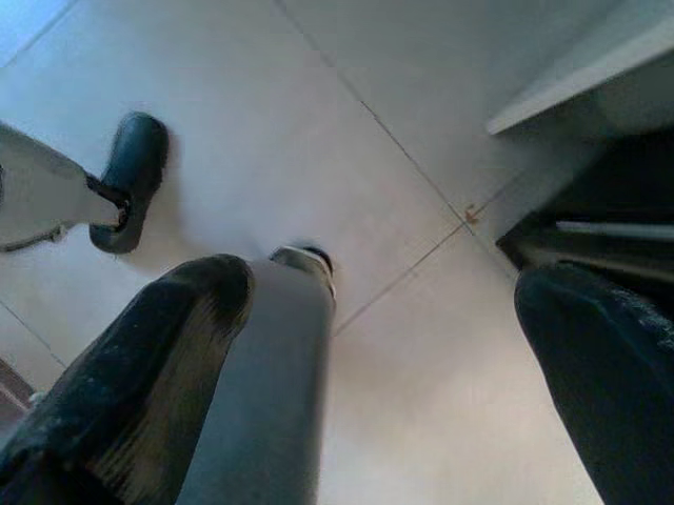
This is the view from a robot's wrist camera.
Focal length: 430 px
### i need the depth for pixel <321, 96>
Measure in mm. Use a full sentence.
In camera coordinates, pixel <321, 96> has a depth of 588 millimeters.

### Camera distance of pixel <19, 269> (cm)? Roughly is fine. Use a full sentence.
From where the picture was taken, pixel <19, 269> is about 60 centimeters away.

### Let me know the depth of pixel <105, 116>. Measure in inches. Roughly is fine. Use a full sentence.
Pixel <105, 116> is at a depth of 23 inches.

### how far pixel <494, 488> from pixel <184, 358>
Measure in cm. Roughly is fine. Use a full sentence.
The distance separating pixel <494, 488> and pixel <184, 358> is roughly 79 centimeters.

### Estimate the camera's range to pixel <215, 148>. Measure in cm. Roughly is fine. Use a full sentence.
The range from the camera to pixel <215, 148> is 59 centimeters.

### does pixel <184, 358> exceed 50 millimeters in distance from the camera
Yes

